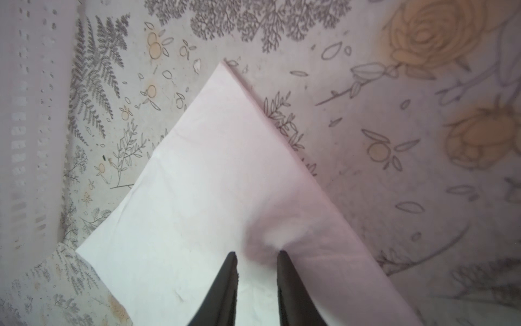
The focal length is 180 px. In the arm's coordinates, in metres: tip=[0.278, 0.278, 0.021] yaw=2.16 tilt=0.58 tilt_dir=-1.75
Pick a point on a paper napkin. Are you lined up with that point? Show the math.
Paper napkin: pixel (225, 183)
Where the gripper would land: (261, 256)
Error right in the image ≈ -0.022 m
Error up in the image ≈ 0.036 m
Image right, in the arm's axes = (cos(yaw), sin(yaw)) = (cos(2.16), sin(2.16)) = (-0.556, 0.831)
Image up, in the arm's axes = (-sin(yaw), cos(yaw)) = (-0.831, -0.556)
Move = error right * image right + error up * image up = -0.022 * (-0.556, 0.831) + 0.036 * (-0.831, -0.556) = (-0.018, -0.038) m
New position = tip + move = (0.278, 0.278) + (-0.018, -0.038) = (0.260, 0.240) m
Length of the move = sqrt((-0.018)^2 + (-0.038)^2) = 0.042 m
Lined up (within 0.02 m)? 0.042 >= 0.02, so no
